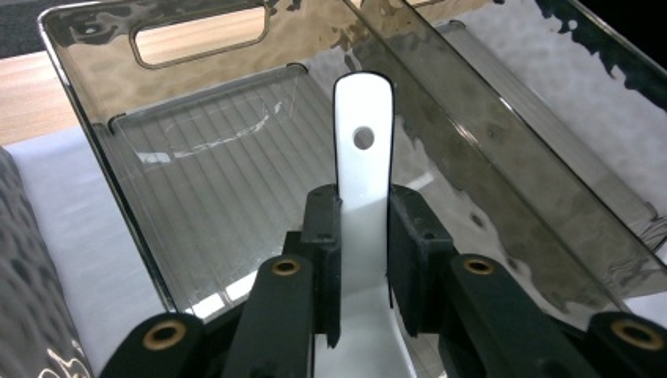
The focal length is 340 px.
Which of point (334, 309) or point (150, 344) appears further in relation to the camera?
point (334, 309)

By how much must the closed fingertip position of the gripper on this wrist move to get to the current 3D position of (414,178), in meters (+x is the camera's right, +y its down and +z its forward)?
(0.042, -0.014, 0.106)

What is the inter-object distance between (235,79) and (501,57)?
25.8 cm

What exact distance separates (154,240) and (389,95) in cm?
15.8

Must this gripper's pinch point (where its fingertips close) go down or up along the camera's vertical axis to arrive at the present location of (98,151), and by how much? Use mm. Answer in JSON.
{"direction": "up", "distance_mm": 21}

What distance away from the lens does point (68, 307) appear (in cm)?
16.7

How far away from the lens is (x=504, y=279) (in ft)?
0.212

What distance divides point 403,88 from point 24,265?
200 millimetres

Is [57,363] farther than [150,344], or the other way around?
[57,363]

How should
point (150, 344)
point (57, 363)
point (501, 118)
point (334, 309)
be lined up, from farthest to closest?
point (501, 118) → point (57, 363) → point (334, 309) → point (150, 344)

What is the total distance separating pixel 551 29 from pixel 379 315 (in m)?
0.315

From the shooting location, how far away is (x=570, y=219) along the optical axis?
184 mm

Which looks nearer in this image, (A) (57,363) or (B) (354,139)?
(B) (354,139)

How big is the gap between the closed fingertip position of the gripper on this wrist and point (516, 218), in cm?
9.6

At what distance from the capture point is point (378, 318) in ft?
0.294

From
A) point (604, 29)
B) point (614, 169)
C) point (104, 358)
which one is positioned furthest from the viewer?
point (614, 169)

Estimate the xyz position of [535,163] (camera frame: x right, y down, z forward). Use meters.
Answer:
(0.112, -0.015, 0.189)

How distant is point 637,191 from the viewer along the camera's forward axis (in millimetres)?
282

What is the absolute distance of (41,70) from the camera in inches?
9.81

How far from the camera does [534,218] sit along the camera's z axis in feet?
0.519

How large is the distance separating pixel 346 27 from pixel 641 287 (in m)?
0.217

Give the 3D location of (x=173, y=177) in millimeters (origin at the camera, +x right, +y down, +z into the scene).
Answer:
(-97, -7, 207)

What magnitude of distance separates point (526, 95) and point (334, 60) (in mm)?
199

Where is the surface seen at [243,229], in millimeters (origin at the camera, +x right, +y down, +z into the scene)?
(-53, 23, 201)

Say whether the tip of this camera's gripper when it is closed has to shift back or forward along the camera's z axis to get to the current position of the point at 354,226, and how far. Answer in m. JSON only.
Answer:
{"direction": "back", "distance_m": 0.023}

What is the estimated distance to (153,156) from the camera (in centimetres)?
21.0

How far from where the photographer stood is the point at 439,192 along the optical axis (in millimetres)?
205
